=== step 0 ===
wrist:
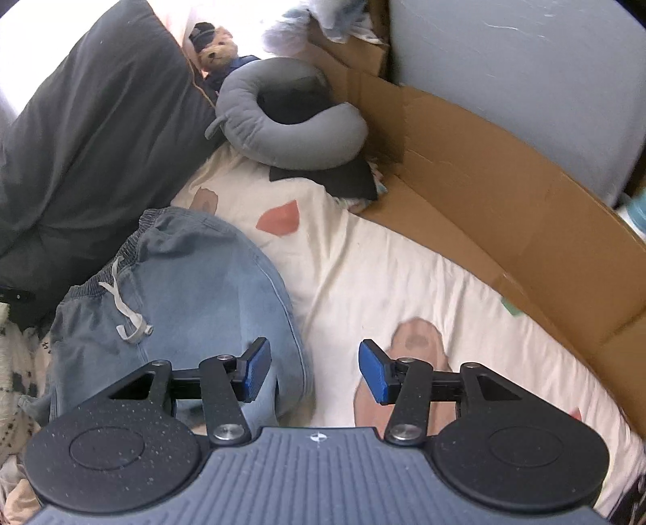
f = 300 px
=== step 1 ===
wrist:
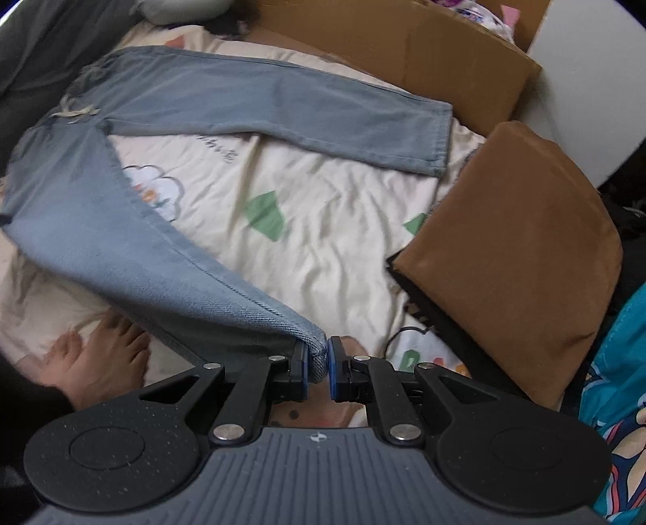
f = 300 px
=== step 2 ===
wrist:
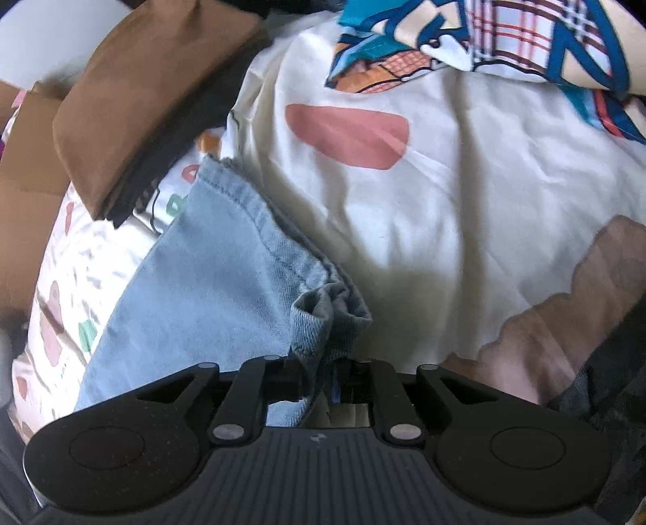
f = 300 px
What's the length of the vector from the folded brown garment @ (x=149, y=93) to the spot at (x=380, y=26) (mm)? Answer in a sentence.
The distance of the folded brown garment @ (x=149, y=93) from the spot at (x=380, y=26) is about 220 mm.
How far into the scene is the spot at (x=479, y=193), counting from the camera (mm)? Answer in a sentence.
The z-distance from the camera to the spot at (x=479, y=193) is 146 mm.
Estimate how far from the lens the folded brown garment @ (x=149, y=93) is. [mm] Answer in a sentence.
The folded brown garment @ (x=149, y=93) sits 218 mm from the camera.
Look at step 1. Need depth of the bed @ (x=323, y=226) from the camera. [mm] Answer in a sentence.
From where the picture was taken, the bed @ (x=323, y=226) is about 387 mm away.
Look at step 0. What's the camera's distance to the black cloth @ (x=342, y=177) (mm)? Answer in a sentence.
The black cloth @ (x=342, y=177) appears at a camera distance of 527 mm.
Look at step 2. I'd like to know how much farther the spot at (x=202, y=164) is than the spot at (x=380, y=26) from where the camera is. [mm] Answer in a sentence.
The additional distance from the camera to the spot at (x=202, y=164), beyond the spot at (x=380, y=26), is 70 mm.
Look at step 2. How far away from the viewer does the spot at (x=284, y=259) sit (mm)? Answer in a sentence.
Along the camera's viewing axis, the spot at (x=284, y=259) is 167 mm out.
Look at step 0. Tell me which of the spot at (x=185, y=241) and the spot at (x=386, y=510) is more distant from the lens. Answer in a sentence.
Between the spot at (x=185, y=241) and the spot at (x=386, y=510), the one lying at greater depth is the spot at (x=185, y=241).
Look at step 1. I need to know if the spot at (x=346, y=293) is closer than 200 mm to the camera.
No
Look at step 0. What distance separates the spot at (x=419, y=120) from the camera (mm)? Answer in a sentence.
The spot at (x=419, y=120) sits 448 mm from the camera.
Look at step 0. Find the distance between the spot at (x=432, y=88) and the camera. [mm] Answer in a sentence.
The camera is separated from the spot at (x=432, y=88) by 390 mm.
